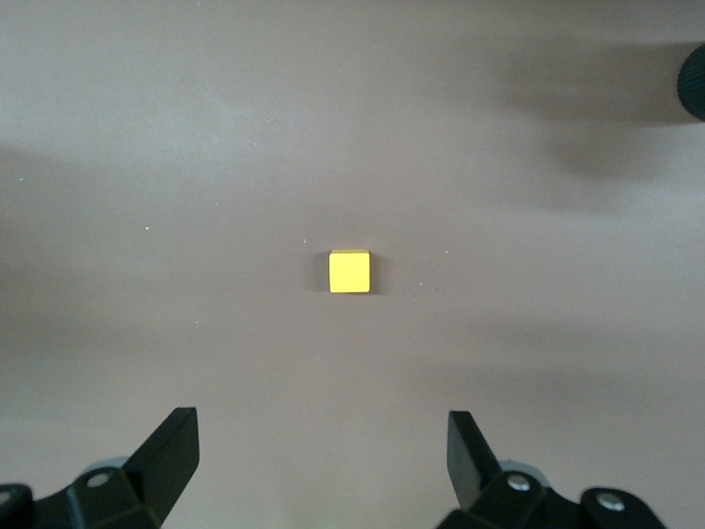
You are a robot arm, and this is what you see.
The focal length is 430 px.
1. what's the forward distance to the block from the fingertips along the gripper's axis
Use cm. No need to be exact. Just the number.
37
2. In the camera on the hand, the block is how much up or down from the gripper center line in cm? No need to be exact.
2 up
